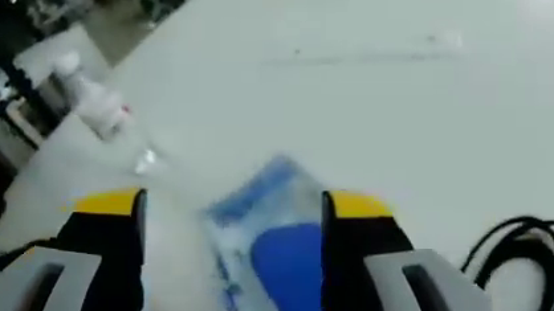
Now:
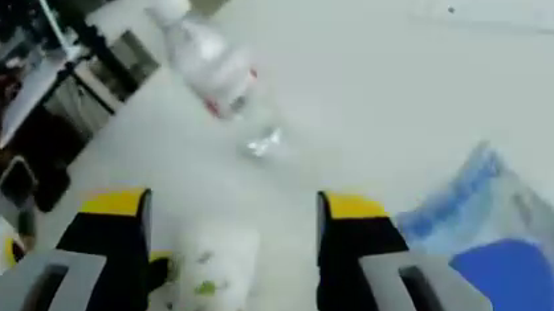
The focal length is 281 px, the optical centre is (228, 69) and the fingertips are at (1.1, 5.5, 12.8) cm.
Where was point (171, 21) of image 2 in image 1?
[68, 74]
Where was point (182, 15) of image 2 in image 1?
[74, 69]
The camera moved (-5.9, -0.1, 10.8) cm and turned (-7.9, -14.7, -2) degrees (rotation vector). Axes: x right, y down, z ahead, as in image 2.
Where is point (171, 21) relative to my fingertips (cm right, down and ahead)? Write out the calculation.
Match in image 1: (68, 74)
Lens distortion: too large to triangulate
Depth by eye ≈ 20.6 cm
Right of the camera = (x - centre x) × depth / focal length = (171 - 228) × 20.6 / 281 = -4.2 cm
Down from the camera = (y - centre y) × depth / focal length = (21 - 69) × 20.6 / 281 = -3.5 cm
Offset = (right, down, depth) - fingertips = (-4.2, -3.5, 20.6) - (1.1, 5.5, 12.8) = (-5.3, -9.0, 7.8) cm
Would closing now pinch that exact spot? no
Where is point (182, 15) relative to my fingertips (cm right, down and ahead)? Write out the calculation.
Match in image 1: (74, 69)
Lens distortion: too large to triangulate
Depth by eye ≈ 20.6 cm
Right of the camera = (x - centre x) × depth / focal length = (182 - 228) × 20.6 / 281 = -3.4 cm
Down from the camera = (y - centre y) × depth / focal length = (15 - 69) × 20.6 / 281 = -4.0 cm
Offset = (right, down, depth) - fingertips = (-3.4, -4.0, 20.6) - (1.1, 5.5, 12.8) = (-4.5, -9.5, 7.8) cm
Would closing now pinch that exact spot? no
